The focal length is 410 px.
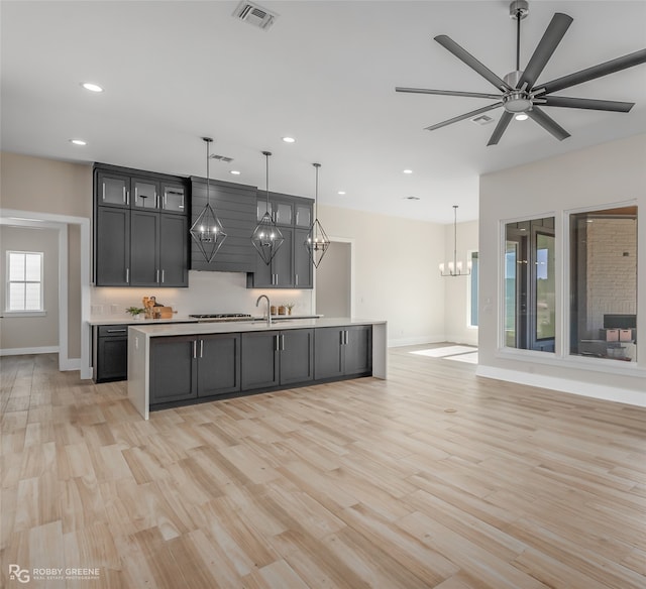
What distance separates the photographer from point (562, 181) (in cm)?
536

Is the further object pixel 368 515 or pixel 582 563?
pixel 368 515

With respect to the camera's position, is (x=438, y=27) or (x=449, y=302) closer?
(x=438, y=27)

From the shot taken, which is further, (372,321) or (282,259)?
(282,259)

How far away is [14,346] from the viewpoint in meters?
8.23

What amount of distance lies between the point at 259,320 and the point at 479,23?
195 inches

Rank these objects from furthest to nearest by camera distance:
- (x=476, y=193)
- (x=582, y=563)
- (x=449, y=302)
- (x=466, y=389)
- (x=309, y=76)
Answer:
(x=449, y=302)
(x=476, y=193)
(x=466, y=389)
(x=309, y=76)
(x=582, y=563)

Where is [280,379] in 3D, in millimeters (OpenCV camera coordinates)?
(-535, 1064, 5145)

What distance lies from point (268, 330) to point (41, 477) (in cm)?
266

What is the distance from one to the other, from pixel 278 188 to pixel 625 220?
5043 mm

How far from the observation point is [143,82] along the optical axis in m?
3.56

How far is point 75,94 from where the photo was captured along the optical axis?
379cm

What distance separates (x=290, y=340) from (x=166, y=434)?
6.49 feet

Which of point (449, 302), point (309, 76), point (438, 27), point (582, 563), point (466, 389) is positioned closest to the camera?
point (582, 563)

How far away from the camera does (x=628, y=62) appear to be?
7.79ft

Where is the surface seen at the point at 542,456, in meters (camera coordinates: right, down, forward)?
(1.68, 1.24, 3.16)

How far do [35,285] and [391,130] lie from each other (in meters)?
8.00

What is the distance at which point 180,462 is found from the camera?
3.01 m

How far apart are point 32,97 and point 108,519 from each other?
3798 mm

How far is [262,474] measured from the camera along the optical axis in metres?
2.81

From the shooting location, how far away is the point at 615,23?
9.05ft

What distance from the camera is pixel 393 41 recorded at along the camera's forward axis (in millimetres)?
2969

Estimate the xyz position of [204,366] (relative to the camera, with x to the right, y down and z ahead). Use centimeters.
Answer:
(-131, 80, 456)
